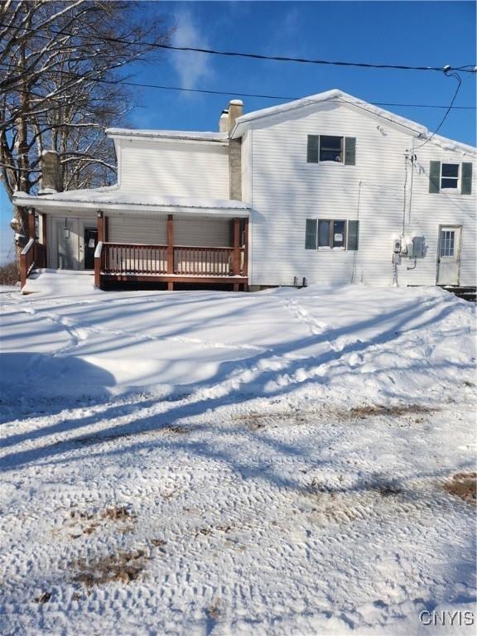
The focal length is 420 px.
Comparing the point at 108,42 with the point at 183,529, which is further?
the point at 108,42

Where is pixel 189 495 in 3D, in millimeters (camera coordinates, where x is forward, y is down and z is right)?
(2932, 1242, -344)

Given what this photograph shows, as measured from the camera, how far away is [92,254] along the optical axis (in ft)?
53.6

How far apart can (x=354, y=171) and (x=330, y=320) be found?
338 inches

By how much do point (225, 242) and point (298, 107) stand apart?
214 inches

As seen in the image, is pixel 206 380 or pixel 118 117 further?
pixel 118 117

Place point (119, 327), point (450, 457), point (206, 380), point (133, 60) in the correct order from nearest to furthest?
point (450, 457)
point (206, 380)
point (119, 327)
point (133, 60)

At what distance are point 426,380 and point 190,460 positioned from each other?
4.02 m

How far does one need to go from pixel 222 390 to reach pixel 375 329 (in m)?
4.33

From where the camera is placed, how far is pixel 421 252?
15609 mm

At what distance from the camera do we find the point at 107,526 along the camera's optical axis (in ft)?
8.41

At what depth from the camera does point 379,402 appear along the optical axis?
5.12 metres

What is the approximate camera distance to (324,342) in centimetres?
749

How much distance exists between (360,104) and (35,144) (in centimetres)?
1883

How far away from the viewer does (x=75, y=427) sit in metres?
4.16

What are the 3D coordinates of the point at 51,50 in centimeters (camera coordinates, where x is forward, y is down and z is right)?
(1630, -1038, -726)

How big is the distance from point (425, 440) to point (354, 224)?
12.5m

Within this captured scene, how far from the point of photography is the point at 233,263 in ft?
48.0

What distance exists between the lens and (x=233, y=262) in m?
14.8

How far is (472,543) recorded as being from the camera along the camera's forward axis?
2.51 metres

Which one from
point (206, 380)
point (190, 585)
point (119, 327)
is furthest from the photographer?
point (119, 327)

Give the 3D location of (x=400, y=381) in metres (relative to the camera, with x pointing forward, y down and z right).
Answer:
(5.83, 0.88, 2.25)

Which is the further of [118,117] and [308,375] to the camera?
[118,117]
